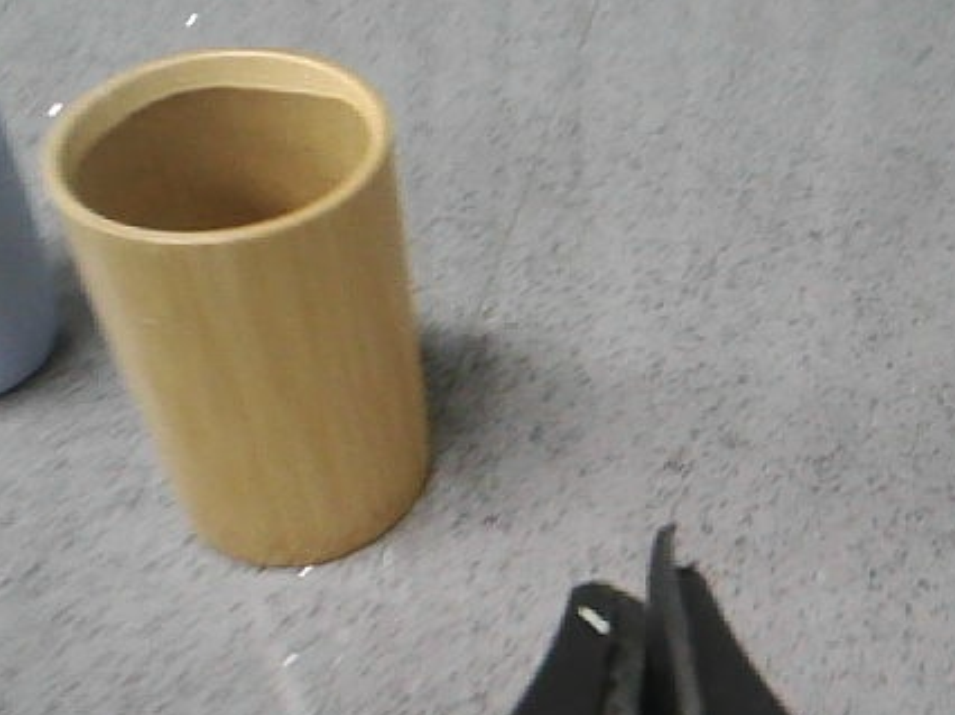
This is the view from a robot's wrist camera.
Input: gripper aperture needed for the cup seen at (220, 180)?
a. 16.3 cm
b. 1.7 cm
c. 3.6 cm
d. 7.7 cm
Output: d. 7.7 cm
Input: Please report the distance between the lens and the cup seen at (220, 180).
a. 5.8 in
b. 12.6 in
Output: b. 12.6 in
